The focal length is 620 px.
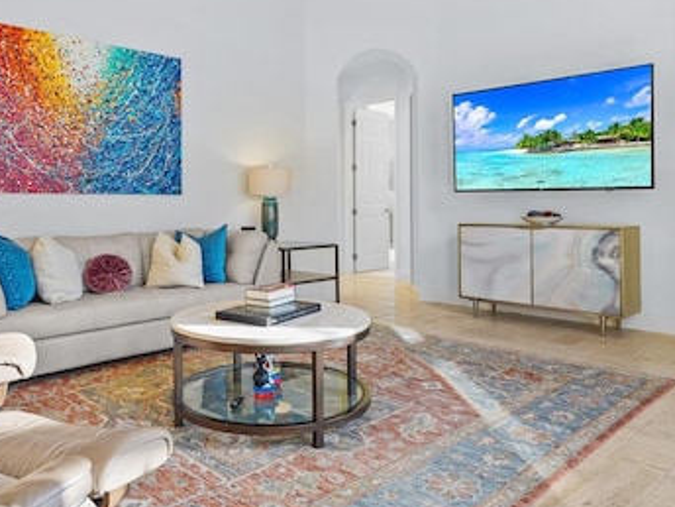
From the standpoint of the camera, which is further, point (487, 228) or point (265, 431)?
point (487, 228)

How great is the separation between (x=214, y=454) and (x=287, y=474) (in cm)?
33

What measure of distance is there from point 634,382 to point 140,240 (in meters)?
3.12

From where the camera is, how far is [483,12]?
548 cm

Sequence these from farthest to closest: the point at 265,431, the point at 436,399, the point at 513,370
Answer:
the point at 513,370 > the point at 436,399 > the point at 265,431

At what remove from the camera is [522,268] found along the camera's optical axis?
4959mm

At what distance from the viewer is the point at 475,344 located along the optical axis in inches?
169

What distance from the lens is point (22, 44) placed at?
3843 millimetres

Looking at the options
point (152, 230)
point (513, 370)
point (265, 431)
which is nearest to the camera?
point (265, 431)

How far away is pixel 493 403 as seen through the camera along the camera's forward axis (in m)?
3.10

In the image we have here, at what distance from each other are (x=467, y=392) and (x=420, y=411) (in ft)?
1.39

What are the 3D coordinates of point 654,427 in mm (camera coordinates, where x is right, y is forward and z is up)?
(1330, 2857, -730)

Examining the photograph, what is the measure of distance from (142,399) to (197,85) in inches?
115

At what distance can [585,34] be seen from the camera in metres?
4.93

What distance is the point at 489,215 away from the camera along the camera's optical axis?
554 cm

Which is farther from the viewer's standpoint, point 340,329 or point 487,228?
point 487,228

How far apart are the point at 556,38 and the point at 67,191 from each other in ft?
13.0

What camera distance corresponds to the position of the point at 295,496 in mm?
2112

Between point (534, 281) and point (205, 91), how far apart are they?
3.03 meters

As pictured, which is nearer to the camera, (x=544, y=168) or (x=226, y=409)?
(x=226, y=409)

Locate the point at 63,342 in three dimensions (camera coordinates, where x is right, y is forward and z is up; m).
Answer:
(-1.51, 3.29, -0.49)

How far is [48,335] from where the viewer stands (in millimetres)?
3238

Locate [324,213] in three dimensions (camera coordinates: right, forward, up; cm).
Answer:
(-14, 614, 40)
